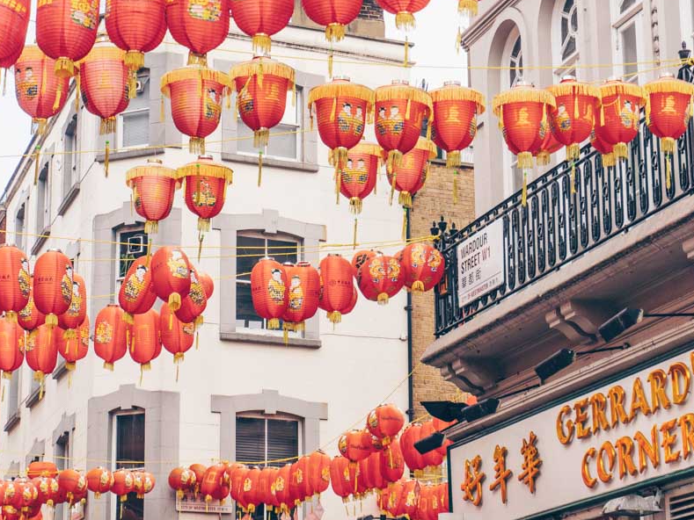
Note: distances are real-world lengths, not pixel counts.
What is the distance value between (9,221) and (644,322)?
90.5 feet

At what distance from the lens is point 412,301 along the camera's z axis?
30.8 meters

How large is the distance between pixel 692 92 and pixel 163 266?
7548 millimetres

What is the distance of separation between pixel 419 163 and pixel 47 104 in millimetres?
4879

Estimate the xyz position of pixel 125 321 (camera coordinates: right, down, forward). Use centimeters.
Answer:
(-312, 87, 2058)

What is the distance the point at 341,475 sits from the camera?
78.7 ft

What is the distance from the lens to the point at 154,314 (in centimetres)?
2141

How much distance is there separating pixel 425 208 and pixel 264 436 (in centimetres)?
594

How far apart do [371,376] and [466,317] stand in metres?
12.0

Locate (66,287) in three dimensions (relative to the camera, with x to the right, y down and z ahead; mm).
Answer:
(-3586, 354, 18651)

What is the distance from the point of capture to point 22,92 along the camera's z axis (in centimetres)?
1489

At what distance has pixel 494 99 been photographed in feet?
49.0

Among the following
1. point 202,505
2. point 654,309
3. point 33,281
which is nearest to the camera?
point 654,309

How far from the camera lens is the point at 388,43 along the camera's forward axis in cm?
3217

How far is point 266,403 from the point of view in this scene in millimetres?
28659

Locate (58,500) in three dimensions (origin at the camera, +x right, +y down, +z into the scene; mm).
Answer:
(-5263, 4389, 26643)

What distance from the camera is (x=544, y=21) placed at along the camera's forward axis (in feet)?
61.6

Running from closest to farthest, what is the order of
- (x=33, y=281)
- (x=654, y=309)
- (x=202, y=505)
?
(x=654, y=309), (x=33, y=281), (x=202, y=505)

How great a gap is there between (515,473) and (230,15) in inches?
260

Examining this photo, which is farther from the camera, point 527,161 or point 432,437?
point 432,437

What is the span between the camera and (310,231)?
2987cm

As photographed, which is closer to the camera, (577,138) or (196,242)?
(577,138)
